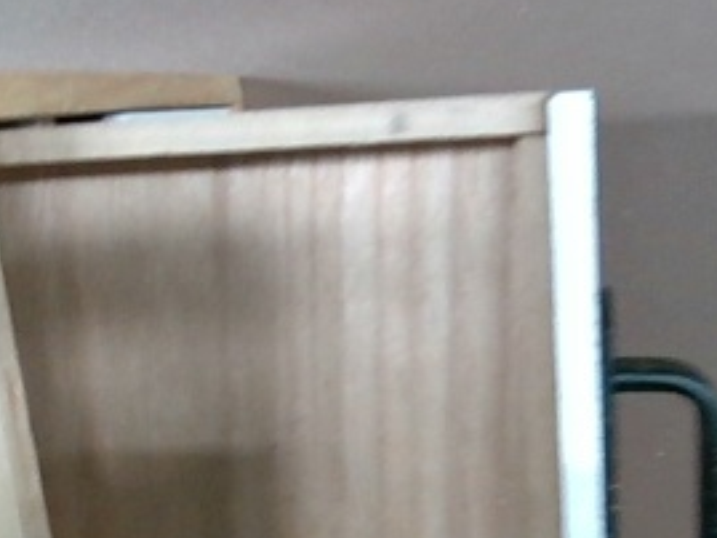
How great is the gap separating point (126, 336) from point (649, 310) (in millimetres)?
210

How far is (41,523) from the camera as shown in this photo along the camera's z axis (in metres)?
0.263

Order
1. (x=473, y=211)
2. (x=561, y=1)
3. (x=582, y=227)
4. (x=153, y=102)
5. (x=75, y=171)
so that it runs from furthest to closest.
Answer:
(x=561, y=1) > (x=153, y=102) > (x=75, y=171) > (x=473, y=211) > (x=582, y=227)

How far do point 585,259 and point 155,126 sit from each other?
0.432ft

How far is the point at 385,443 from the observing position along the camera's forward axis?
314 millimetres

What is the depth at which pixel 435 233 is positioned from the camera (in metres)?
0.299

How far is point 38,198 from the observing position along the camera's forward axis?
322mm

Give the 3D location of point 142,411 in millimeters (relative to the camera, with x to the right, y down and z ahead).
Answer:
(-68, 46, 329)

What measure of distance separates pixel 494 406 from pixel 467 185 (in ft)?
0.215

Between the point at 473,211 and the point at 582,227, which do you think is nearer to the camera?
the point at 582,227

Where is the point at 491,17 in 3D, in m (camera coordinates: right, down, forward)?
(0.053, -0.099, 0.410)

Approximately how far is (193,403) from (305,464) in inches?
1.58

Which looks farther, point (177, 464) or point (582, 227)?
point (177, 464)

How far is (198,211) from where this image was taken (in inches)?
12.34

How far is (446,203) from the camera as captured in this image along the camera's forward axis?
0.972ft

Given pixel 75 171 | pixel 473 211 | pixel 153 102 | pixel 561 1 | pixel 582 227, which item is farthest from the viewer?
pixel 561 1

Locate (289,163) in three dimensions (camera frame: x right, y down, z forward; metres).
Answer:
(-0.020, -0.030, 0.304)

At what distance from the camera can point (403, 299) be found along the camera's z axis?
305 mm

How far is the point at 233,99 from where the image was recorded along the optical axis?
426 millimetres

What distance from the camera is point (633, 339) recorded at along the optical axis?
41.8cm

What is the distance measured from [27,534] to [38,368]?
3.28 inches

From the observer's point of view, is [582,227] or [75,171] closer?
[582,227]

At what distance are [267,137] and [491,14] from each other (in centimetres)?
15.7
